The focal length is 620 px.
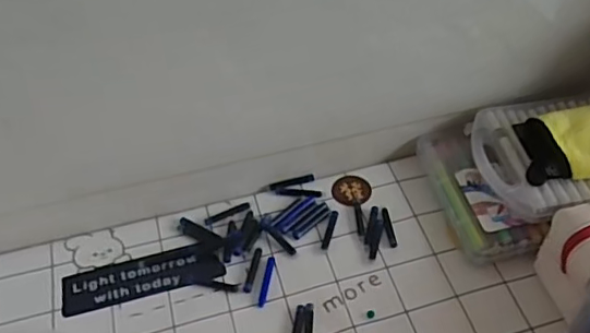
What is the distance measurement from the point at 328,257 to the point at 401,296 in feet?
0.258

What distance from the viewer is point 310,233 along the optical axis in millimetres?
602

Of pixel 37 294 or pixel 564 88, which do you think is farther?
pixel 564 88

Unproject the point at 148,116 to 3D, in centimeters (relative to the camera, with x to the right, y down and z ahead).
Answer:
(-13.2, -4.6, 58.6)

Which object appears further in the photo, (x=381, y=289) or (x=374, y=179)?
(x=374, y=179)

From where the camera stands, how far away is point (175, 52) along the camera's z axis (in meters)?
0.555

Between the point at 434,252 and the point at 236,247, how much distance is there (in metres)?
0.189

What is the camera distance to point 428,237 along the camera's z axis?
595 mm

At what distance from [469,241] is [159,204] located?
1.002ft

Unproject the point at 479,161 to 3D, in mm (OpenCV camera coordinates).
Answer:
(186, -5, 609)

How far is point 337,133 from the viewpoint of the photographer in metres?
0.634

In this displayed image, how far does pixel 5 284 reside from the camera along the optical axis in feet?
1.939

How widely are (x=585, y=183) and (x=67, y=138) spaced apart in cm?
48.1

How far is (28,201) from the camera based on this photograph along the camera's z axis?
60.8cm

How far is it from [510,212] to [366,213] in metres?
0.141

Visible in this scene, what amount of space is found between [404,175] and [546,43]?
0.202 meters

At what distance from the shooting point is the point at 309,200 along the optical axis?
2.079 feet

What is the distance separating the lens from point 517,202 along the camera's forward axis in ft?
1.853

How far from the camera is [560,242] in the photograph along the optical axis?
508 millimetres

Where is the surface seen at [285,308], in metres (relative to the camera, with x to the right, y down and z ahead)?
(-0.008, 0.125, 0.550)
